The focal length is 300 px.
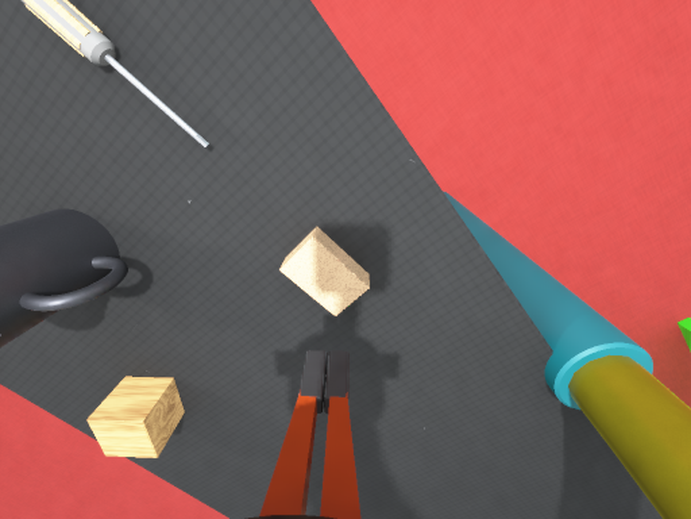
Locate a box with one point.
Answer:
[325, 272]

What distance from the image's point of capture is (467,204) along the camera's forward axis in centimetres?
88.6

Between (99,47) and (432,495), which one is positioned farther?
(432,495)

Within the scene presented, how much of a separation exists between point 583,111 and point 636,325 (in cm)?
77.8

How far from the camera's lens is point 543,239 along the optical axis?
3.033 ft

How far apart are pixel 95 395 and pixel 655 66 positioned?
1.281 m

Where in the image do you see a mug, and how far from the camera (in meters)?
(53, 268), 0.214 meters

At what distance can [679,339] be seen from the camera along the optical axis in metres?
1.065

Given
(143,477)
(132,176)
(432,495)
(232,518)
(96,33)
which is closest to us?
(96,33)

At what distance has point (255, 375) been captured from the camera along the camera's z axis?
0.331 metres

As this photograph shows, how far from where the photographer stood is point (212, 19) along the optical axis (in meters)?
0.198

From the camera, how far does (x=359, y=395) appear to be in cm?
33.9

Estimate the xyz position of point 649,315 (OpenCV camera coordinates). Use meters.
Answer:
(1.044, 0.192, 1.027)

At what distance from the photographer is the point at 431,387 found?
1.084ft

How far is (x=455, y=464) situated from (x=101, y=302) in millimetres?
451

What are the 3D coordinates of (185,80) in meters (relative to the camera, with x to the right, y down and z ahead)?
(-0.114, -0.127, 0.213)

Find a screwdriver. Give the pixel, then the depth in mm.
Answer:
(93, 46), 190 mm

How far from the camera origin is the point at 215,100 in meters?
0.218

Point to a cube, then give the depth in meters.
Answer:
[138,416], 0.291 meters

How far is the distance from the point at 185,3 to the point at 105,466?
6.851 feet

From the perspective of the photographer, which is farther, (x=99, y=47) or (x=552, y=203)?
(x=552, y=203)
